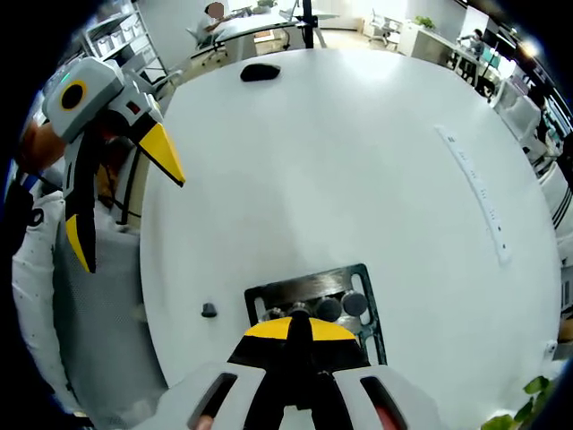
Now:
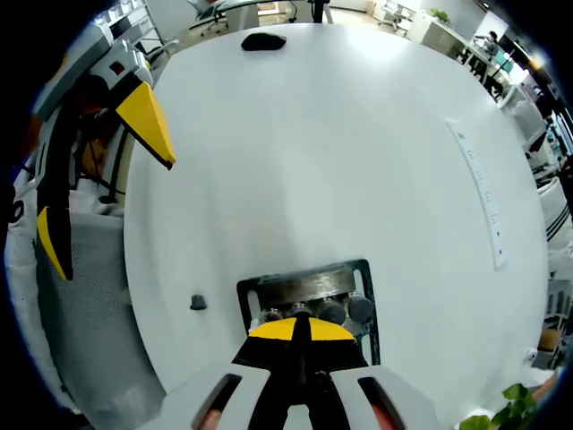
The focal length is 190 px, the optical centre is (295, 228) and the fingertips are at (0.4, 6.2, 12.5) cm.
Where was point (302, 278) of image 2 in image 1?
[301, 279]
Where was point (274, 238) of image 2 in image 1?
[277, 249]
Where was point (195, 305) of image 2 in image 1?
[207, 312]
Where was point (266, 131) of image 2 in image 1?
[266, 153]
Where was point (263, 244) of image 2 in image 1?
[267, 254]
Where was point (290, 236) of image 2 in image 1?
[292, 245]
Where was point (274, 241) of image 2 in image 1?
[277, 251]
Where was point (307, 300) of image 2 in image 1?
[306, 299]
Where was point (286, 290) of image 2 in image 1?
[286, 291]
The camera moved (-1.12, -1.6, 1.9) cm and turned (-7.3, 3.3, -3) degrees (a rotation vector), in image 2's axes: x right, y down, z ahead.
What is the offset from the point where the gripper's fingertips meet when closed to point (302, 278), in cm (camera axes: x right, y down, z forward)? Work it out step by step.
In image 1: (301, 279)
Lens distortion: small
Without the rotation = (301, 279) rotated by (7.3, -3.3, 3) degrees = (288, 254)
Shift in y = 254 - 278 = -24 px
Pixels from centre = 254 - 228 = 26 px
Depth = (focal length · move down - pixels from centre · move ahead) / shift = (190 · (-1.6) - 26 · 1.9) / (-24) = (-304 - 49.4) / (-24) = -353.4 / (-24) = 14.7 cm
Right of the camera = (x - centre x) · depth / focal length = (302 - 295) · 14.7 / 190 = 0.5 cm
Down from the camera = (y - centre y) · depth / focal length = (278 - 228) · 14.7 / 190 = 3.9 cm
Offset = (right, down, depth) - fingertips = (0.5, 3.9, 14.7) - (0.4, 6.2, 12.5) = (0.1, -2.3, 2.2) cm
Between the fingers? no
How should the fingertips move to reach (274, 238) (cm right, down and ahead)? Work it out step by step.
In image 1: (277, 249)
Lens distortion: too large to triangulate
Depth ≈ 19.4 cm
Right of the camera = (x - centre x) · depth / focal length = (274 - 295) · 19.4 / 190 = -2.1 cm
Down from the camera = (y - centre y) · depth / focal length = (238 - 228) · 19.4 / 190 = 1.0 cm
Offset = (right, down, depth) - fingertips = (-2.1, 1.0, 19.4) - (0.4, 6.2, 12.5) = (-2.5, -5.2, 6.9) cm
Between the fingers? no
